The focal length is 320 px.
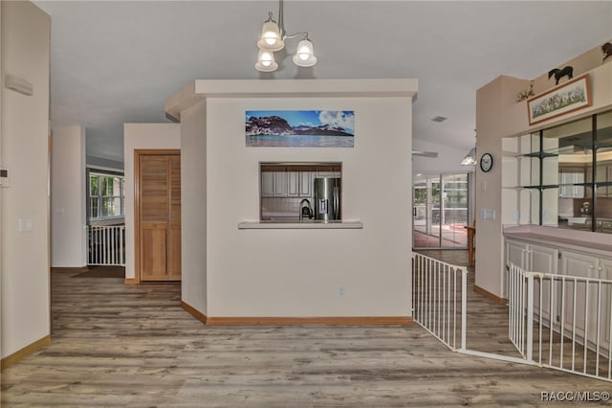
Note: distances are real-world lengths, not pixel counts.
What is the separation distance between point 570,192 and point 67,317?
6.15 metres

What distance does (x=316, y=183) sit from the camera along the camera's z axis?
4629mm

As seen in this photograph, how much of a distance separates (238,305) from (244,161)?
163cm

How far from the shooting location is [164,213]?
543 centimetres

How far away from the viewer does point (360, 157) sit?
11.8 feet

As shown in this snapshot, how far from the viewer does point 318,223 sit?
142 inches

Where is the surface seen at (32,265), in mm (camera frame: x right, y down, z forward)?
(-2571, 579, 2998)

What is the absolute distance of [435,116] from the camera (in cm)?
670

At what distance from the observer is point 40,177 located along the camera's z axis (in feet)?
10.2

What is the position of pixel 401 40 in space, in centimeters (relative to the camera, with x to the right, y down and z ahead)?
(116, -199, 390)

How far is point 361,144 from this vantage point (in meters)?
3.60

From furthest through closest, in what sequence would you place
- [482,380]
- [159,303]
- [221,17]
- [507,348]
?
[159,303] → [221,17] → [507,348] → [482,380]

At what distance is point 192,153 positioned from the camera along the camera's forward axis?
396 centimetres

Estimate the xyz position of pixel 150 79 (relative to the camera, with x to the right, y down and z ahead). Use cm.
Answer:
(-235, -189, 483)

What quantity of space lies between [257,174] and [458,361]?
2.66 metres

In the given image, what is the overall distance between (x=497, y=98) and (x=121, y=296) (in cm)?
604

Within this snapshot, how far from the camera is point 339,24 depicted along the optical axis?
147 inches

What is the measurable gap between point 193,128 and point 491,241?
4313 millimetres

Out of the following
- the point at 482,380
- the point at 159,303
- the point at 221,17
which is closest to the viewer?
the point at 482,380

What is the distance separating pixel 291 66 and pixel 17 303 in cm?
416

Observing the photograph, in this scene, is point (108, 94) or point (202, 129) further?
point (108, 94)

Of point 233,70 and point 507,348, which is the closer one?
point 507,348

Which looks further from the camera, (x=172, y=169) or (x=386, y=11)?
(x=172, y=169)
